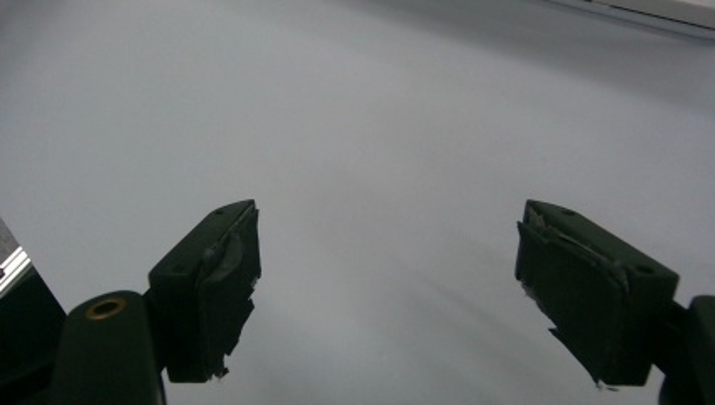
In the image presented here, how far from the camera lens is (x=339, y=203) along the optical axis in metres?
0.189

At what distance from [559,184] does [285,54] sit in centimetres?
18.6

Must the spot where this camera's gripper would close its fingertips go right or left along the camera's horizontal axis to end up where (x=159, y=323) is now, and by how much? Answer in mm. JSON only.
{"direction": "left", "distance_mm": 46}

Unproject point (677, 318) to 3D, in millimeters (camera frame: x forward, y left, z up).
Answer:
(62, -55, -20)

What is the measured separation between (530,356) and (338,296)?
82 mm

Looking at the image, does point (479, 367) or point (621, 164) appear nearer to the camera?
point (479, 367)

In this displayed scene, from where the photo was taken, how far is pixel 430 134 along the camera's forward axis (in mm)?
194

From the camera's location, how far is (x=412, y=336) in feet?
0.505

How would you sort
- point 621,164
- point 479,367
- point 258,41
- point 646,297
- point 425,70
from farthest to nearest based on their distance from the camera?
1. point 258,41
2. point 425,70
3. point 621,164
4. point 479,367
5. point 646,297

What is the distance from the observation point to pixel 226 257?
79mm

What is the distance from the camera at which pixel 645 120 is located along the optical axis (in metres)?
0.169

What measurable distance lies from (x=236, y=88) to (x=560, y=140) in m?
0.196

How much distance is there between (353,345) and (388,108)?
12.6cm

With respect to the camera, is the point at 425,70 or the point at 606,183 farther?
the point at 425,70

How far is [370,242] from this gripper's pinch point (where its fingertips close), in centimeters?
6.5

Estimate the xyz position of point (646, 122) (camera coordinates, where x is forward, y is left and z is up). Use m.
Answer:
(0.169, -0.134, 0.037)

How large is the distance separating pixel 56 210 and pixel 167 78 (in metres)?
0.115

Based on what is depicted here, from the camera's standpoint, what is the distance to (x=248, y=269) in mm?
89

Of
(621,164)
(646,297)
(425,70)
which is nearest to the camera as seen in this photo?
(646,297)

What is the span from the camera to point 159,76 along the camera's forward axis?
26.9cm

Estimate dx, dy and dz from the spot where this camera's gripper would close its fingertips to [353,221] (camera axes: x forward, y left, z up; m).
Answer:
(0.071, 0.011, -0.003)

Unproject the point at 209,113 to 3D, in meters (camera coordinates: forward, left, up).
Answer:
(0.240, 0.096, 0.058)

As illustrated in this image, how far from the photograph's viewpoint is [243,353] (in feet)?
0.551

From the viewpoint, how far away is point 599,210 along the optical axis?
15.7 cm

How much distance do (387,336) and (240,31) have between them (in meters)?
0.238

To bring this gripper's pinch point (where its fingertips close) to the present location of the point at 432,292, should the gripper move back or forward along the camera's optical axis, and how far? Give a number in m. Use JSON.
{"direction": "forward", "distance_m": 0.047}
